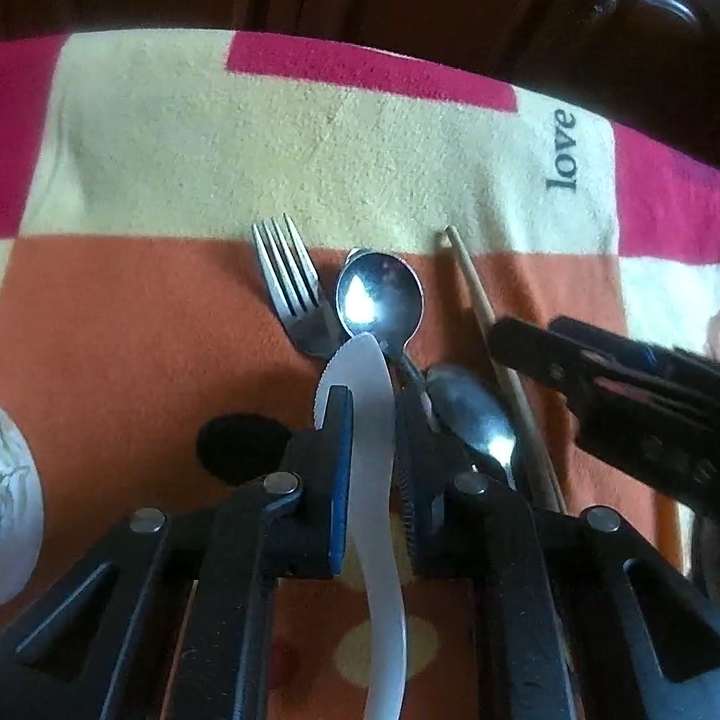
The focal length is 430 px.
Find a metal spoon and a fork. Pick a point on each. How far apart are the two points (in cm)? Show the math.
Metal spoon: at (464, 405), depth: about 17.1 cm
Fork: at (292, 284), depth: about 18.1 cm
Offset in the image plane: about 8.7 cm
Depth offset = 18.1 - 17.1 = 1.0 cm
Distance = sqrt(offset in the image plane^2 + depth offset^2) = sqrt(8.7^2 + 1.0^2) = 8.8 cm
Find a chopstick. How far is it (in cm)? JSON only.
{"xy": [546, 490], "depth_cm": 15.8}
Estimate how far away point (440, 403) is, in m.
0.171
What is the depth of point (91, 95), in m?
0.162
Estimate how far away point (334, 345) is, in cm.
17.5
